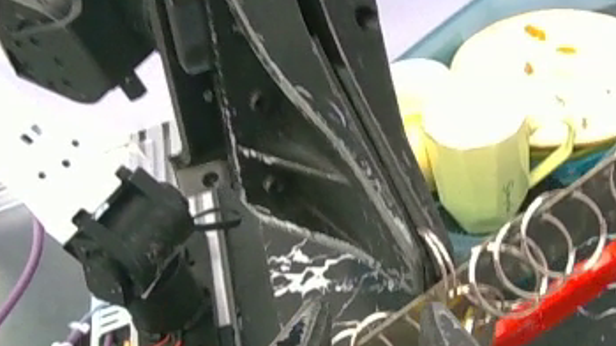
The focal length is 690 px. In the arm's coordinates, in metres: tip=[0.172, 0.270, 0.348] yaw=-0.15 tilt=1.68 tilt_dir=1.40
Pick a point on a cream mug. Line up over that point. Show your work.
Cream mug: at (475, 127)
Going straight down, the gripper lands: below the image
Gap right in the image ≈ 0.032 m
Gap up in the image ≈ 0.337 m
Image right, in the arm's axes = (cos(yaw), sin(yaw)) = (cos(-0.15), sin(-0.15)) = (0.989, -0.149)
Image up, in the arm's axes = (-sin(yaw), cos(yaw)) = (0.149, 0.989)
Move = gap right × image right + gap up × image up = 0.032 × (0.989, -0.149) + 0.337 × (0.149, 0.989) = (0.082, 0.329) m
Goal = tip + move = (0.172, 0.270) + (0.082, 0.329) = (0.254, 0.599) m
Distance to move = √(0.082² + 0.329²) = 0.339 m
Already lined up (within 0.02 m)? 0.339 ≥ 0.02, so no
